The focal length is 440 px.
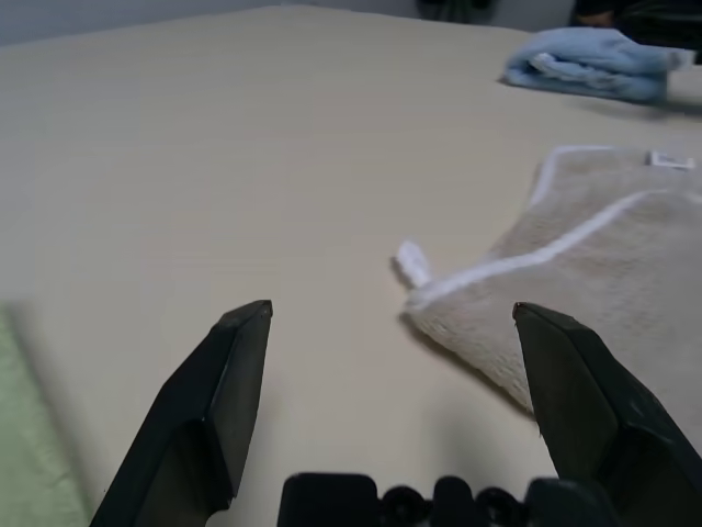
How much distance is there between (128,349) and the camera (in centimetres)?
20.1

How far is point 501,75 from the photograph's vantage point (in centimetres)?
52.7

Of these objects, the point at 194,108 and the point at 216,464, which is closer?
the point at 216,464

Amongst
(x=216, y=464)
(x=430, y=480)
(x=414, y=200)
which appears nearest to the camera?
(x=216, y=464)

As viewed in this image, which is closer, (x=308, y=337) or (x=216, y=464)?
(x=216, y=464)

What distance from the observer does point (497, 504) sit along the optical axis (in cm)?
6.2

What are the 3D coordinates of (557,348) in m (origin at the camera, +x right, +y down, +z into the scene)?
(0.047, 0.018, 0.097)

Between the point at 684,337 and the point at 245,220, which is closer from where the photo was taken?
the point at 684,337

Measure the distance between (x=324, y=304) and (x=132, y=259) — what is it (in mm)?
122

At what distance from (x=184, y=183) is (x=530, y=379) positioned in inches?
11.31

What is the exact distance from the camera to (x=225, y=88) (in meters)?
0.496

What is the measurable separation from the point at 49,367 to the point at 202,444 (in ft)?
0.529

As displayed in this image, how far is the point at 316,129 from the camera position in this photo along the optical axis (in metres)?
0.398

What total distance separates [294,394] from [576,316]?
14.2 cm

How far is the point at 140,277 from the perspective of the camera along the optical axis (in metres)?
0.241

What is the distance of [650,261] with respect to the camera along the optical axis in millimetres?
246

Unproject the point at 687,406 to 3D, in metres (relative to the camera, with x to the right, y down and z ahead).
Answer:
(0.137, 0.056, 0.174)

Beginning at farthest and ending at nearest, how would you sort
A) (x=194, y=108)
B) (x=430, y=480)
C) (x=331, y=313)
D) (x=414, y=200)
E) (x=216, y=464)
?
1. (x=194, y=108)
2. (x=414, y=200)
3. (x=331, y=313)
4. (x=430, y=480)
5. (x=216, y=464)

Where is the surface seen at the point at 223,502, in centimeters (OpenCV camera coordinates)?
(-2.5, 4.6, 8.5)

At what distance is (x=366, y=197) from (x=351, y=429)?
175mm

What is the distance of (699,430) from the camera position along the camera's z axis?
0.166 m

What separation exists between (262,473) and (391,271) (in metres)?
0.121

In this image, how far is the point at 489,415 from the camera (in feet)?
0.567
